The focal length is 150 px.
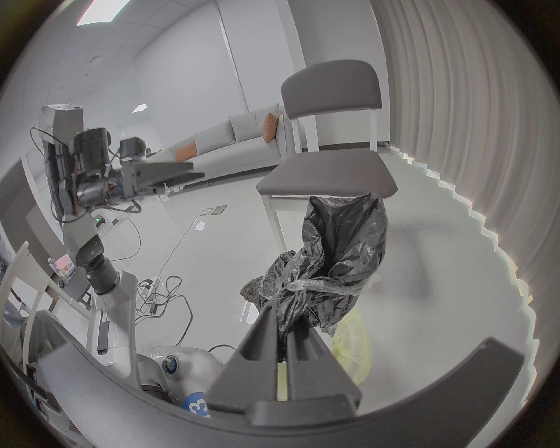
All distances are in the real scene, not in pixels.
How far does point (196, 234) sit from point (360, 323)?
1.228 meters

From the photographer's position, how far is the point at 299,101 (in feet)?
1.663

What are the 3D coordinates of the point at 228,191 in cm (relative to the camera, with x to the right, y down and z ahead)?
(-58.9, -38.6, 167.7)

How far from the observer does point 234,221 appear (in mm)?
1145

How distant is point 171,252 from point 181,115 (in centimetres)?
253.4

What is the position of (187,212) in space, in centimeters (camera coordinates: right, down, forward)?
(-100.4, -13.4, 150.4)

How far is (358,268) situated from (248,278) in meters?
0.733

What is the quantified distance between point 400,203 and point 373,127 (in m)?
0.658

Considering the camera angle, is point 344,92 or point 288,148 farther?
point 288,148

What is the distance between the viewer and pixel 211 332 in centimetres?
53.0

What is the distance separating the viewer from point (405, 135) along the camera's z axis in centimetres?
134.1

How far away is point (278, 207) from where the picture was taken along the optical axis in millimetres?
470

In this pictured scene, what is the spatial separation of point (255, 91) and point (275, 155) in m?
1.179

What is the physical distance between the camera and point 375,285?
0.538 meters

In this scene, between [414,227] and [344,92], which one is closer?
[344,92]

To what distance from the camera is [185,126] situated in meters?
2.150

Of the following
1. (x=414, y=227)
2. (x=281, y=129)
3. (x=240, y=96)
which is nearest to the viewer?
(x=414, y=227)

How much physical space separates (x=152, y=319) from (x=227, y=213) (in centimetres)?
94.4

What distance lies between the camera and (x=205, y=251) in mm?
941

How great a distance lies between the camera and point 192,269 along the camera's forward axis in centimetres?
83.8

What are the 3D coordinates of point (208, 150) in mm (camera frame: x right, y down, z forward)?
(-1075, -1126, 2020)

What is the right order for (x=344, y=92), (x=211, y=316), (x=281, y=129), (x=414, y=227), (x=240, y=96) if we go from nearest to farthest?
(x=344, y=92) < (x=211, y=316) < (x=414, y=227) < (x=281, y=129) < (x=240, y=96)

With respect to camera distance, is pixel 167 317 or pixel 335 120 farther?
pixel 335 120
